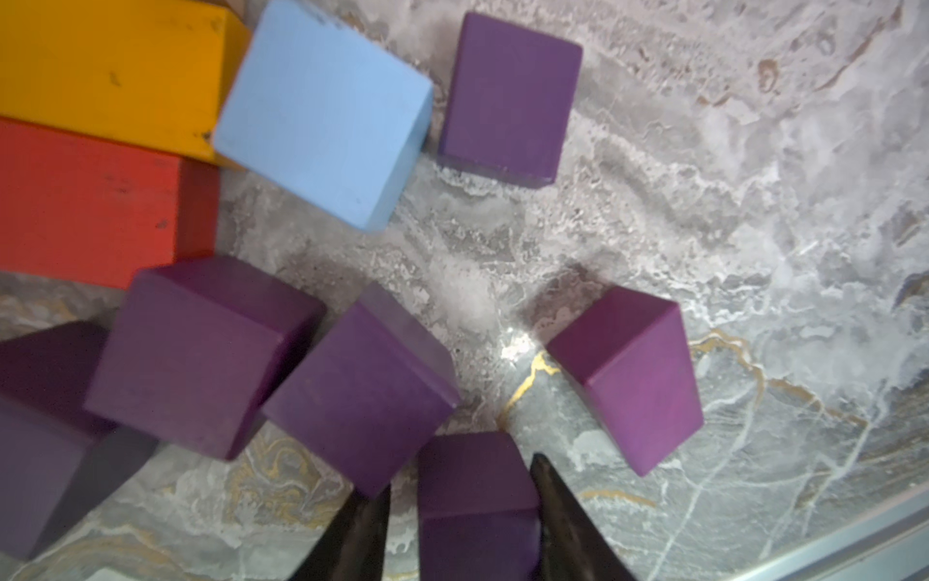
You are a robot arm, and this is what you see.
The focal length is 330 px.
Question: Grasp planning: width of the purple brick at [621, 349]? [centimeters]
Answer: 3.0cm

